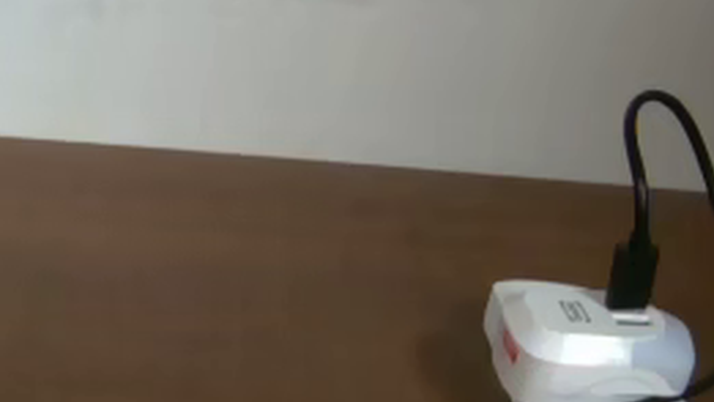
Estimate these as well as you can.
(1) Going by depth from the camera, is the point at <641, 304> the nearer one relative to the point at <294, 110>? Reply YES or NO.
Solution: YES
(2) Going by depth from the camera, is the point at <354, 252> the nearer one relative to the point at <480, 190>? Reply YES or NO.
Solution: YES
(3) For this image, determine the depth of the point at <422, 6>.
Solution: 595 millimetres
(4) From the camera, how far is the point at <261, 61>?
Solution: 597 millimetres
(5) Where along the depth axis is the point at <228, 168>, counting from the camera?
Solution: 601 millimetres
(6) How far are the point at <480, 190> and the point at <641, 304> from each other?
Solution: 249 millimetres
